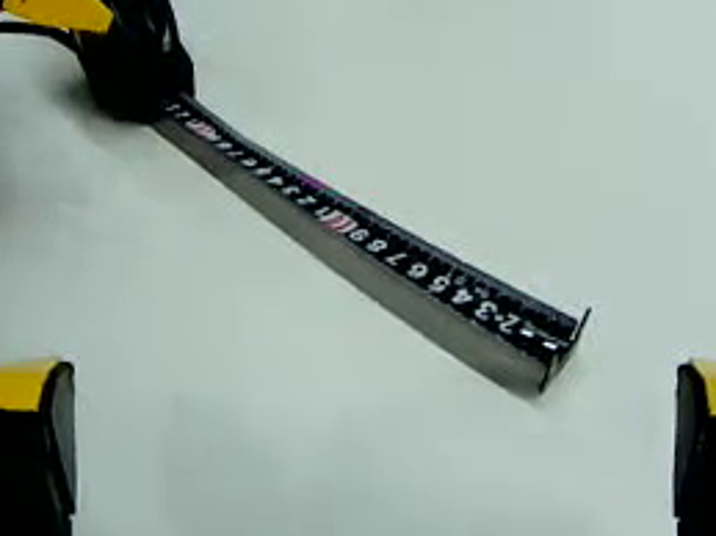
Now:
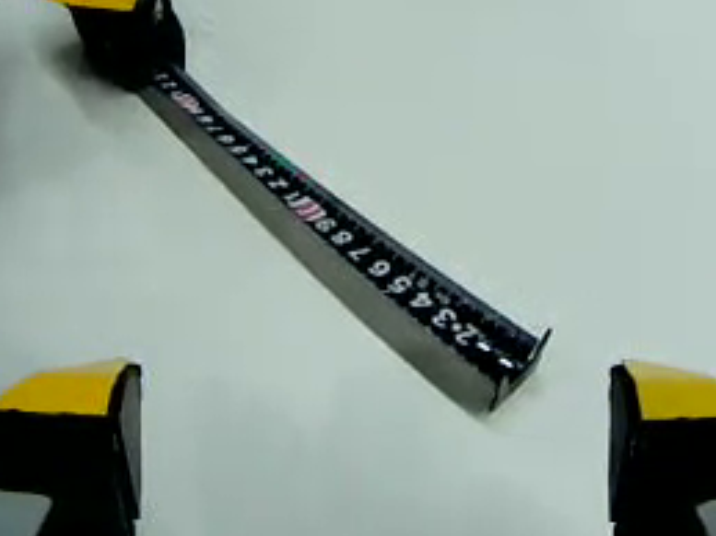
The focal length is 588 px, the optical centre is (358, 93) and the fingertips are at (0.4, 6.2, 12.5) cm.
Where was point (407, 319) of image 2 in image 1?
[451, 315]
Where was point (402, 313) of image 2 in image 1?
[446, 310]
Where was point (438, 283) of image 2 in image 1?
[475, 279]
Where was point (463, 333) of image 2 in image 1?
[506, 323]
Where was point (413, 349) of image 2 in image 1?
[459, 344]
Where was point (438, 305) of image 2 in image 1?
[478, 299]
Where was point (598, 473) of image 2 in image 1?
[665, 468]
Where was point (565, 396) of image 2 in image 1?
[608, 369]
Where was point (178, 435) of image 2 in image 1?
[204, 453]
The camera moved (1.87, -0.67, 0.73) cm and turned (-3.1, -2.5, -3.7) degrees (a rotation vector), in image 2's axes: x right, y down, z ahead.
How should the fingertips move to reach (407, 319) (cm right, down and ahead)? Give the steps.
In image 1: (451, 315)
Lens distortion: noticeable, but triangulation still works here
With the camera's turn undone = (451, 315) rotated by (3.1, 2.5, 3.7) degrees = (462, 287)
Disparity in x = 462 - 407 = 55 px
Pixels from centre = 462 - 358 = 104 px
Depth = (focal length * move right - pixels from centre * move ahead) / disparity = (588 * 1.87 - 104 * 0.73) / 55 = (1099.56 - 75.92) / 55 = 1023.64 / 55 = 18.6 cm
Right of the camera ≈ 1.6 cm
Down from the camera ≈ 7.5 cm
From the fingertips = (right, down, depth) - fingertips = (1.6, 7.5, 18.6) - (0.4, 6.2, 12.5) = (1.2, 1.3, 6.1) cm
Is that point where the fingertips would close? no
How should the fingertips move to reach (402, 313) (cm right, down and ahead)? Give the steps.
In image 1: (446, 310)
Lens distortion: small
With the camera's turn undone = (446, 310) rotated by (3.1, 2.5, 3.7) degrees = (457, 282)
Disparity in x = 457 - 402 = 55 px
Pixels from centre = 457 - 358 = 99 px
Depth = (focal length * move right - pixels from centre * move ahead) / disparity = (588 * 1.87 - 99 * 0.73) / 55 = (1099.56 - 72.27) / 55 = 1027.29 / 55 = 18.7 cm
Right of the camera ≈ 1.5 cm
Down from the camera ≈ 7.4 cm
From the fingertips = (right, down, depth) - fingertips = (1.5, 7.4, 18.7) - (0.4, 6.2, 12.5) = (1.1, 1.2, 6.2) cm
Is that point where the fingertips would close? no
